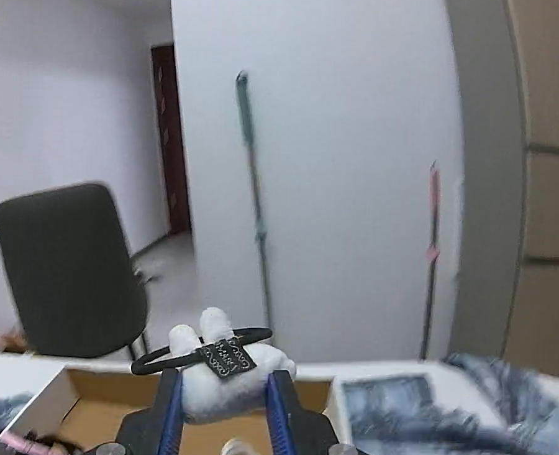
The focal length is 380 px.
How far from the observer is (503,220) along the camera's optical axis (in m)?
0.876

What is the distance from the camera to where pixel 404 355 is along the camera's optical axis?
1362 mm

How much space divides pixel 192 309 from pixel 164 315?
0.190 metres

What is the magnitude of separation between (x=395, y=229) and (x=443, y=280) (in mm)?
263

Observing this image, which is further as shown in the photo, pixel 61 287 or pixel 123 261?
pixel 123 261

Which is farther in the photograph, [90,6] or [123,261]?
[90,6]

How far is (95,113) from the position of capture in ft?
9.172

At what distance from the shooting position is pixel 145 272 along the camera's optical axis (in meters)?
3.073

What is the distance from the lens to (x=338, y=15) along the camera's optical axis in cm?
114.2

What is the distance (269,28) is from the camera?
1.180 metres

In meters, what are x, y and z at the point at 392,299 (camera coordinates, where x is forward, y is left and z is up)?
(1.323, -0.412, -0.246)

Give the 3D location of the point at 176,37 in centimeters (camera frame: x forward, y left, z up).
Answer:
(121.4, 33.6, 69.1)

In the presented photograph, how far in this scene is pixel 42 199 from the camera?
2.758 ft

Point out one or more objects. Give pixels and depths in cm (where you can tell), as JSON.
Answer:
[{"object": "open cardboard box", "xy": [73, 382], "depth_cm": 28.7}, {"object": "white plush", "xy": [226, 399], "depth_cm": 11.3}, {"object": "black hair tie", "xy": [200, 355]}]

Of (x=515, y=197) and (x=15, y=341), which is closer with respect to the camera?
(x=515, y=197)

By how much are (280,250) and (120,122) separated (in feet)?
8.541

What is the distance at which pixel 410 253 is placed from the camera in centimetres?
128.1

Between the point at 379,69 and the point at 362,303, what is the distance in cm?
80.9
